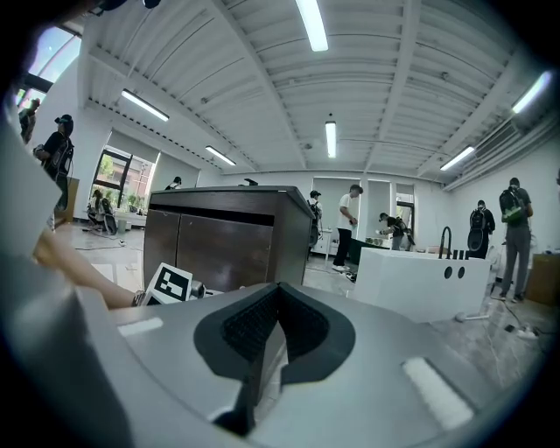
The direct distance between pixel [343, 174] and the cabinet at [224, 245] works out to four hundred sixty-two centimetres.
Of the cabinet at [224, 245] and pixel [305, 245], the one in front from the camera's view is the cabinet at [224, 245].
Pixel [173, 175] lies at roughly three hundred eighty-nine centimetres from the camera.
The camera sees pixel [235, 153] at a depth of three hundred eighty-two centimetres.
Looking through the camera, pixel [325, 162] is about three hundred ninety-three centimetres away.
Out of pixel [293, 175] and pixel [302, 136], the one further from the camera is pixel [293, 175].
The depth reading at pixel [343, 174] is four hundred five centimetres.
